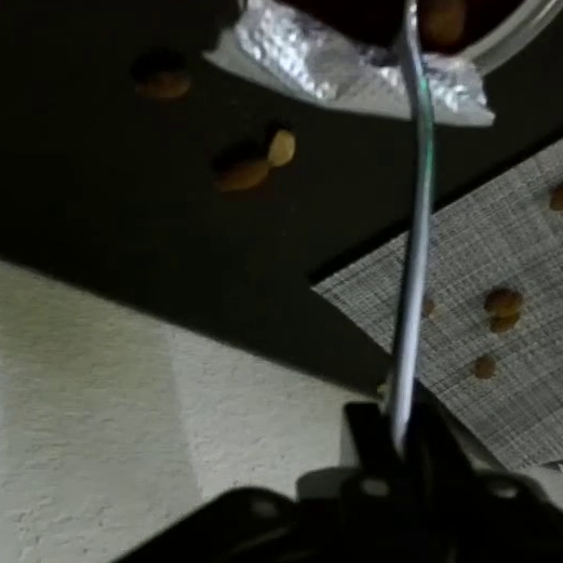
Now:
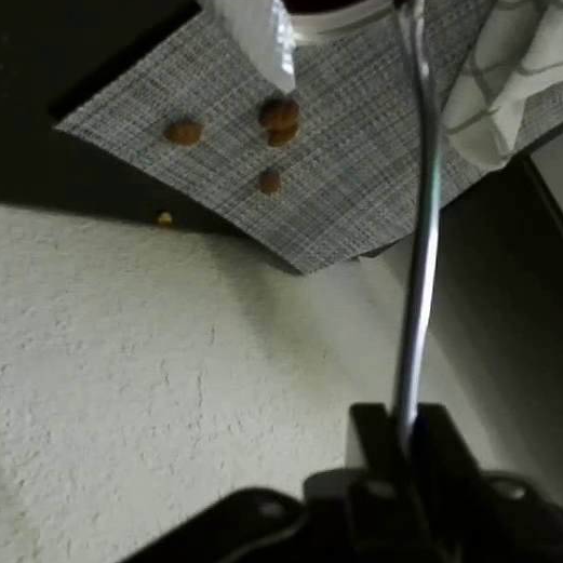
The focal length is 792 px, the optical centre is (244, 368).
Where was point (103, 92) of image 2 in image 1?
[357, 263]
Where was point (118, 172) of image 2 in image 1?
[352, 338]
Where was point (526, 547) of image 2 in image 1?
on the gripper
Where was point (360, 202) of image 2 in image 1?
out of view
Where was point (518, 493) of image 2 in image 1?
on the gripper
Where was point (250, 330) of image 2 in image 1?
hidden
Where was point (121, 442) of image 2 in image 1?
out of view
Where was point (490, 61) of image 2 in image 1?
out of view
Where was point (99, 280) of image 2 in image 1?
[321, 431]
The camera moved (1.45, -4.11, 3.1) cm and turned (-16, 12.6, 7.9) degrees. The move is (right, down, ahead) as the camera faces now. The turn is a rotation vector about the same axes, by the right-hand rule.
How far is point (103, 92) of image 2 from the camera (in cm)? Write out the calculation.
Same point in image 1: (357, 263)
Lens distortion: small
Corrected for the turn = (357, 263) rotated by (16, -12.6, -7.9) degrees = (150, 20)
Disparity in y = 20 − 92 = -72 px
Pixels from centre = 20 − 368 = -348 px
Depth = (focal length × move down − pixels from centre × move ahead) / disparity = (792 × (-4.11) − (-348) × 3.1) / (-72) = (-3255.12 − (-1078.8)) / (-72) = -2176.32 / (-72) = 30.2 cm
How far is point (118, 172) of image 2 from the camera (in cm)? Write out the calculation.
Same point in image 1: (352, 338)
Lens distortion: small
Corrected for the turn = (352, 338) rotated by (16, -12.6, -7.9) degrees = (156, 105)
Disparity in y = 105 − 172 = -67 px
Pixels from centre = 105 − 368 = -263 px
Depth = (focal length × move down − pixels from centre × move ahead) / disparity = (792 × (-4.11) − (-263) × 3.1) / (-67) = (-3255.12 − (-815.3)) / (-67) = -2439.82 / (-67) = 36.4 cm
